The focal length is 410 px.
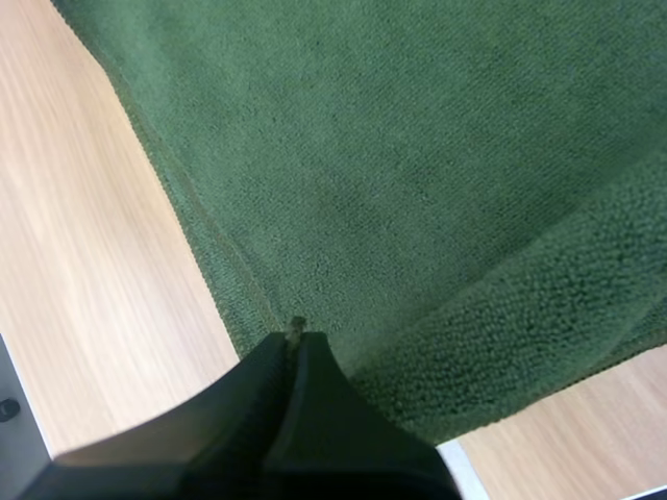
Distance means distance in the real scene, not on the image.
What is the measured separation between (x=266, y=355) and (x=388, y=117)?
0.424 ft

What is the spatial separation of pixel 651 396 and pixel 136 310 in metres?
0.253

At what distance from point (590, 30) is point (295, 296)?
169mm

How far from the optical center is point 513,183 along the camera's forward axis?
0.559 ft

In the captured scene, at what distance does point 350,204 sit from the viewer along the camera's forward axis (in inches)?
7.64

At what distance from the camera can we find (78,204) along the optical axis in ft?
0.808

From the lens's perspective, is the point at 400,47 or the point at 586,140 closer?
the point at 586,140

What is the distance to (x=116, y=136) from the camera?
0.236m

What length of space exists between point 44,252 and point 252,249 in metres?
0.153

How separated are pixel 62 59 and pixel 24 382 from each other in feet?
0.684

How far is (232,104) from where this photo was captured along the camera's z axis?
210mm

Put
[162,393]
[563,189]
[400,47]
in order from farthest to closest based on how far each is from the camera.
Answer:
[162,393] > [400,47] > [563,189]

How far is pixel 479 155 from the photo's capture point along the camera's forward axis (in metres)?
0.177

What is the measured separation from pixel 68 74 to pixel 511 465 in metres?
0.323

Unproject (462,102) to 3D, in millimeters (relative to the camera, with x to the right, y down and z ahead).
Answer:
(54, -64, 179)

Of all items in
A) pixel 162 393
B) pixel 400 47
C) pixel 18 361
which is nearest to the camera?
pixel 400 47

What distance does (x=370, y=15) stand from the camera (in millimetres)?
189

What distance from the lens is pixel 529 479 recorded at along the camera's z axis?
17.1 cm

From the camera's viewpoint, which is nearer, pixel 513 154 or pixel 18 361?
pixel 513 154

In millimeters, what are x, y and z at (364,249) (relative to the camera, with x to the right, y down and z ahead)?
(11, 1, 192)

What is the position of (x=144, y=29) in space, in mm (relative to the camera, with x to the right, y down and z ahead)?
(-111, -123, 226)

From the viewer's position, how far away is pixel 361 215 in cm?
19.3

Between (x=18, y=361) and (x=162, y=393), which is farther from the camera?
(x=18, y=361)
